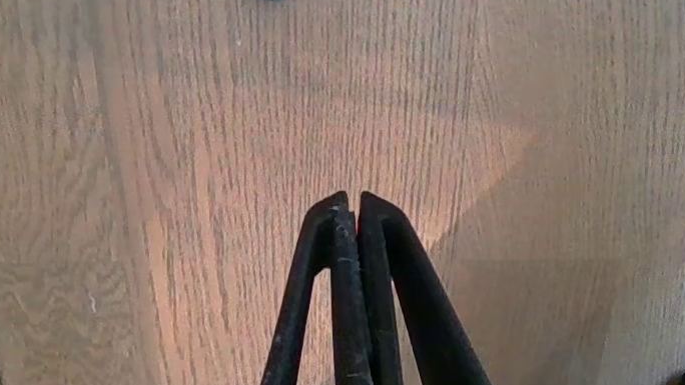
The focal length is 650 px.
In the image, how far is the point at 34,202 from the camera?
1.514ft

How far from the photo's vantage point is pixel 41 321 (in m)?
0.495

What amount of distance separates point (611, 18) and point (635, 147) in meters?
0.093

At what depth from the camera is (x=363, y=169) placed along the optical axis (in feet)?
1.557

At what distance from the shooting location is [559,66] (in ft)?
1.508

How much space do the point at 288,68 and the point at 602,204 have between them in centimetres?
25.0

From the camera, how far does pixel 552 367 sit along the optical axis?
541mm

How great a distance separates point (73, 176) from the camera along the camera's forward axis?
0.458 meters

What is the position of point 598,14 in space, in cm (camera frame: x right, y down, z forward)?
(16.5, -11.5, 45.0)

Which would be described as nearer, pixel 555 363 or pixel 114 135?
pixel 114 135

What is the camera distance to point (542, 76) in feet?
1.512

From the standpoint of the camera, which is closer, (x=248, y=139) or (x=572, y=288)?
(x=248, y=139)

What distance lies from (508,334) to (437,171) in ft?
0.502

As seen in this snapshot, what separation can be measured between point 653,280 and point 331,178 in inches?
10.42

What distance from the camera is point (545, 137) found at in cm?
47.6

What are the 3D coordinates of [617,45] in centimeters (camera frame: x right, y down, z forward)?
(18.1, -9.6, 45.7)

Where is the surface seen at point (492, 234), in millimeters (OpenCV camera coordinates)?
(111, 33, 499)

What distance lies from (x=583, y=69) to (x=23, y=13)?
1.217ft

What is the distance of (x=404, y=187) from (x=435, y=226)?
0.130 feet

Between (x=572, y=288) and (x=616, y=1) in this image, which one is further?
(x=572, y=288)

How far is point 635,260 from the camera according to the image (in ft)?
1.684
